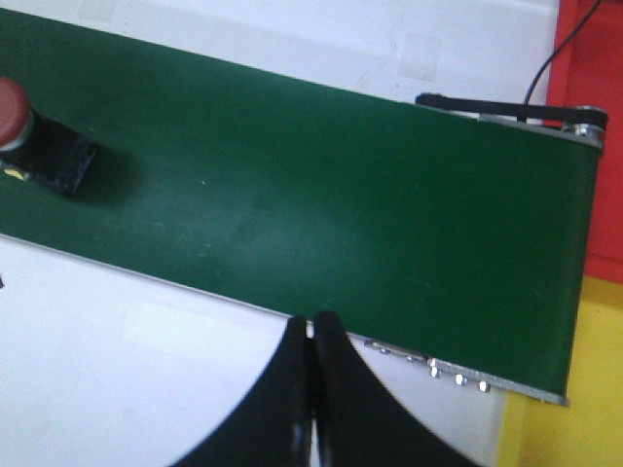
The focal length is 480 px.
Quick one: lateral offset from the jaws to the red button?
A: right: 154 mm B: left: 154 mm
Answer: B
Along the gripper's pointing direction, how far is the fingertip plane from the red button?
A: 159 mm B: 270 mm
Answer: A
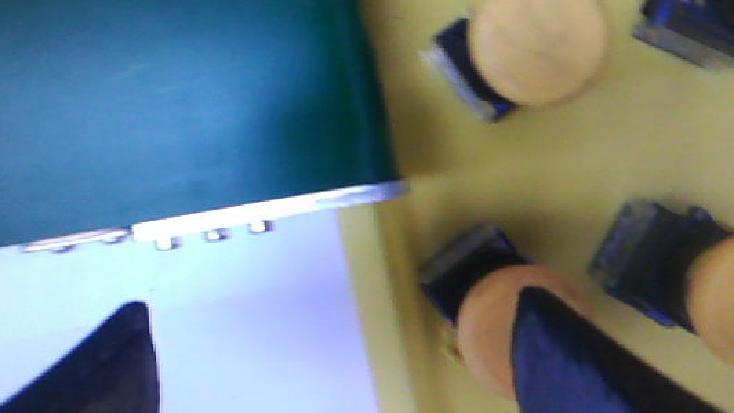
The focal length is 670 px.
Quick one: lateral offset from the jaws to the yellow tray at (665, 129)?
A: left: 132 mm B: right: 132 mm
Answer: B
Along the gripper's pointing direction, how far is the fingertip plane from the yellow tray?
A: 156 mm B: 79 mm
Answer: A
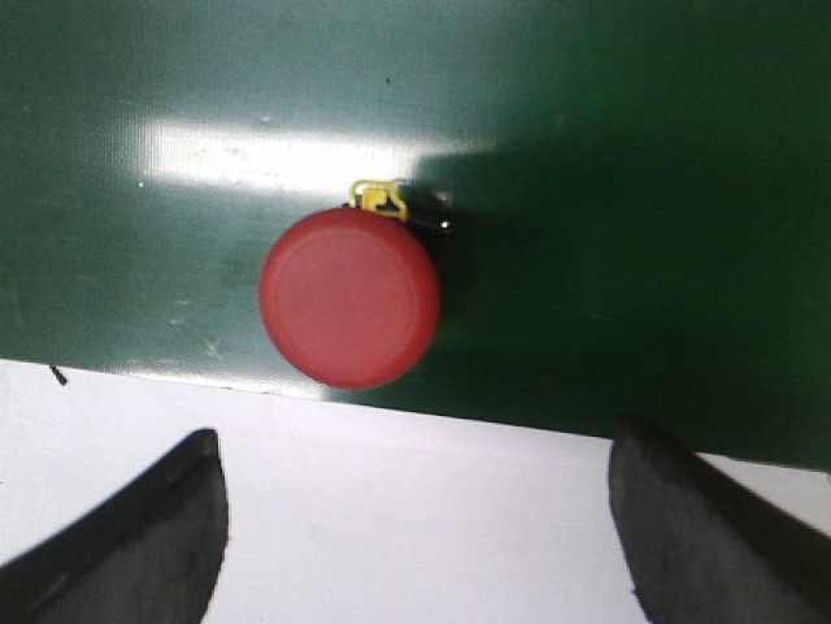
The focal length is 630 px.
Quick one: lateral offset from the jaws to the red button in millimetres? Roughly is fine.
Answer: left: 15 mm
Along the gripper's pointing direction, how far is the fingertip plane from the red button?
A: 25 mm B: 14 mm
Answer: A
